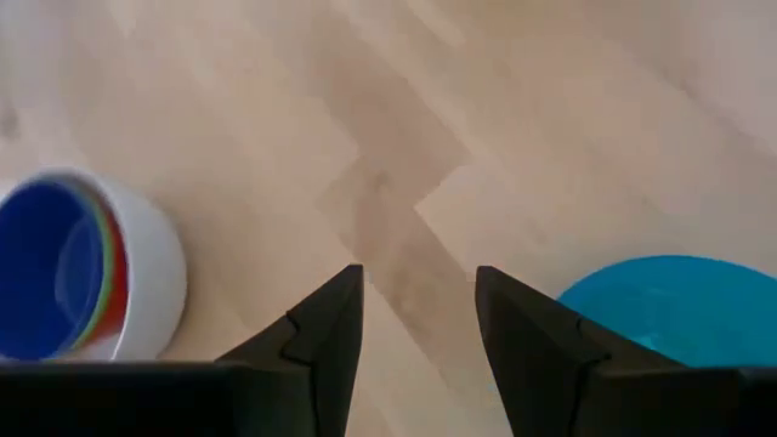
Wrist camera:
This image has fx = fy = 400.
<question>Across and up/down, how far is the white bowl at (152, 285) from where the TCP is pointing? A rough figure will do.</question>
<answer>Move 6 inches to the left and 3 inches down to align with the white bowl at (152, 285).</answer>
<question>The teal bowl at (674, 308): left or right of the hand?</question>
<answer>My answer: right.</answer>
<question>What is the remaining forward travel for the fingers to reach the teal bowl at (674, 308)? A rough figure will do.</question>
<answer>Roughly 2 inches.</answer>
<question>If the end effector travels 8 inches straight along where it's pointed, does it stop short of the white bowl at (152, 285)? Reply YES or NO.</question>
<answer>NO.</answer>
